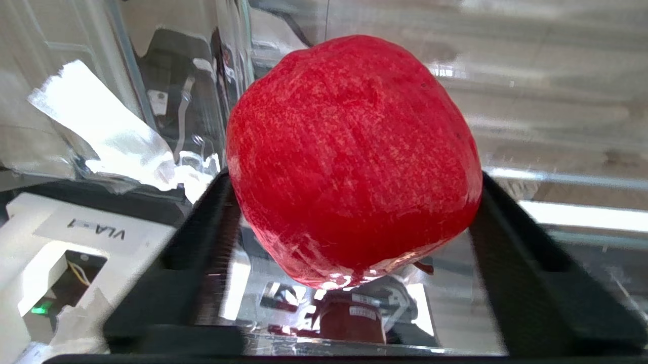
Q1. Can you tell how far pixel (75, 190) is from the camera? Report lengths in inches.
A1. approximately 15.9 inches

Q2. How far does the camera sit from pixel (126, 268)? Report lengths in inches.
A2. approximately 13.7 inches

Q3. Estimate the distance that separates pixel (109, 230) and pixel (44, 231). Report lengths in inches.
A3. approximately 2.5 inches

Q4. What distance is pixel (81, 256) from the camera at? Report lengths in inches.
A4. approximately 14.0 inches

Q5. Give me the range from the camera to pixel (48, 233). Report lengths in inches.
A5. approximately 14.1 inches

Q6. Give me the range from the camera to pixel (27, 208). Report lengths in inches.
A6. approximately 14.8 inches

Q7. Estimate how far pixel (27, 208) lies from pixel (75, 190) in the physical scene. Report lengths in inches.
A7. approximately 1.9 inches

